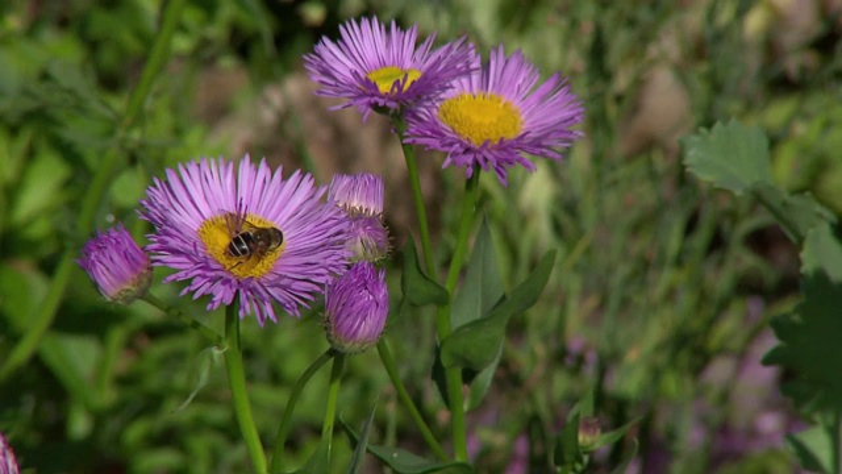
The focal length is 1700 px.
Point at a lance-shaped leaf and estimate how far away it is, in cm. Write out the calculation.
Location: (479, 304)
Opposite edges: (475, 407), (483, 219)
Size in the image = sqrt((483 - 475)^2 + (407 - 219)^2) = 188 px
Real size ≈ 4.1 cm
Distance = focal length * real size / size in the image = 1700 * 4.1 / 188 = 37.1 cm
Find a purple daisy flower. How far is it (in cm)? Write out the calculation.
Location: (246, 235)
Opposite edges: (141, 203), (346, 263)
Size in the image = sqrt((346 - 141)^2 + (263 - 203)^2) = 214 px
Real size ≈ 4.3 cm
Distance = focal length * real size / size in the image = 1700 * 4.3 / 214 = 34.2 cm
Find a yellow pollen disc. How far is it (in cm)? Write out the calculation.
Location: (224, 238)
Opposite edges: (199, 228), (272, 265)
Size in the image = sqrt((272 - 199)^2 + (265 - 228)^2) = 82 px
Real size ≈ 1.7 cm
Distance = focal length * real size / size in the image = 1700 * 1.7 / 82 = 35.2 cm
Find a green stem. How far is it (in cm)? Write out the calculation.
Location: (446, 315)
Opposite edges: (457, 460), (475, 167)
Size in the image = sqrt((475 - 457)^2 + (460 - 167)^2) = 294 px
Real size ≈ 6.0 cm
Distance = focal length * real size / size in the image = 1700 * 6.0 / 294 = 34.7 cm
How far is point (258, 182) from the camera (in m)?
0.358
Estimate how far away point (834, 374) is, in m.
0.400
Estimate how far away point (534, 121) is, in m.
0.367
